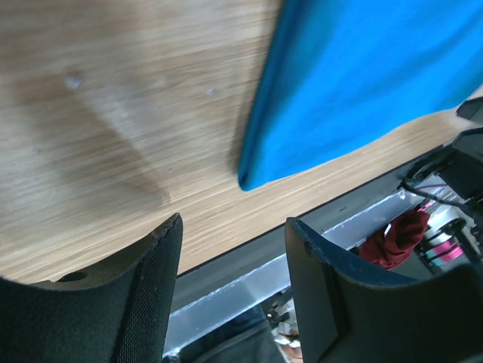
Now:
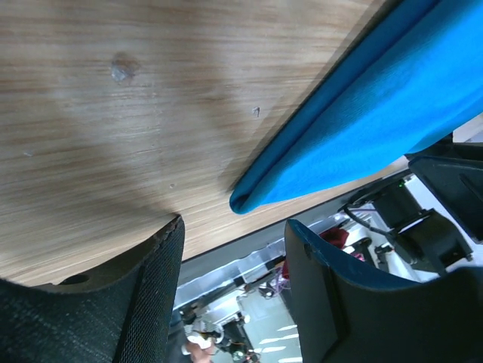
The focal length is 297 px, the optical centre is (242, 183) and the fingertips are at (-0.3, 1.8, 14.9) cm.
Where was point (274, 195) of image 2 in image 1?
[274, 169]
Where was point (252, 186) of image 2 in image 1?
[247, 164]
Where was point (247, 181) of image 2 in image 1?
[243, 160]
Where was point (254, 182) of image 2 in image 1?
[247, 160]
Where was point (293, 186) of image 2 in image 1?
[290, 159]
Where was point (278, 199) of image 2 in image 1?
[282, 175]
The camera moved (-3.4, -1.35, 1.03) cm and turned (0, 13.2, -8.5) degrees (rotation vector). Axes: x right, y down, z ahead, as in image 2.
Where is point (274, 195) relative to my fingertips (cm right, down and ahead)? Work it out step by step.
In image 1: (274, 169)
Lens distortion: small
Corrected for the turn = (274, 169) rotated by (0, -13.2, 8.5) degrees = (207, 169)
Parallax in x = 207 - 274 = -67 px
Pixels from centre = 207 - 242 = -35 px
Depth = (focal length × move right - pixels from centre × move ahead) / parallax = (297 × (-3.4) - (-35) × 1.03) / (-67) = (-1009.8 - (-36.05)) / (-67) = -973.75 / (-67) = 14.5 cm
Right of the camera = (x - centre x) × depth / focal length = (274 - 242) × 14.5 / 297 = 1.6 cm
Down from the camera = (y - centre y) × depth / focal length = (195 - 183) × 14.5 / 297 = 0.6 cm
Offset = (right, down, depth) - fingertips = (1.6, 0.6, 14.5) - (-0.3, 1.8, 14.9) = (1.9, -1.2, -0.4) cm
Between the fingers? maybe
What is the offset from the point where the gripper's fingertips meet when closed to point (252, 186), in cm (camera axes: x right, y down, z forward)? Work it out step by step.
In image 1: (247, 164)
Lens distortion: small
Corrected for the turn = (247, 164) rotated by (0, -13.2, 8.5) degrees = (181, 159)
Parallax in x = 181 - 252 = -71 px
Pixels from centre = 181 - 242 = -61 px
Depth = (focal length × move right - pixels from centre × move ahead) / parallax = (297 × (-3.4) - (-61) × 1.03) / (-71) = (-1009.8 - (-62.83)) / (-71) = -946.97 / (-71) = 13.3 cm
Right of the camera = (x - centre x) × depth / focal length = (252 - 242) × 13.3 / 297 = 0.4 cm
Down from the camera = (y - centre y) × depth / focal length = (186 - 183) × 13.3 / 297 = 0.1 cm
Offset = (right, down, depth) - fingertips = (0.4, 0.1, 13.3) - (-0.3, 1.8, 14.9) = (0.7, -1.7, -1.6) cm
Between the fingers? no
